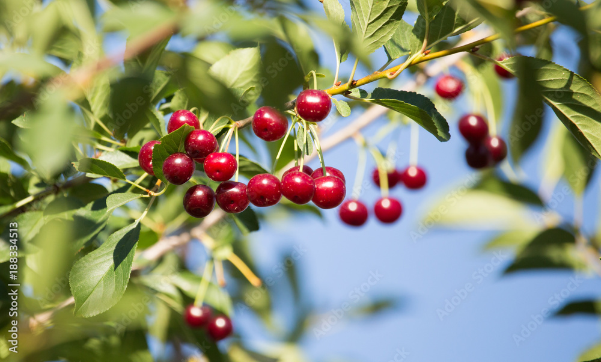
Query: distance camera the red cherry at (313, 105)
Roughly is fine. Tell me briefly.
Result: About 13 in.
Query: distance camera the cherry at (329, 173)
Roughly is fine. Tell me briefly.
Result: About 15 in.
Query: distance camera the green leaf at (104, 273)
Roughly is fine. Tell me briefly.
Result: About 14 in.
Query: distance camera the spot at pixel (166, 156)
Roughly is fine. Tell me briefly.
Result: About 13 in.
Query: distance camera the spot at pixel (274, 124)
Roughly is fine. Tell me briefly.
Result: About 13 in.
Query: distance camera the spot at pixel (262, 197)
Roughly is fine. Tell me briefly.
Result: About 14 in.
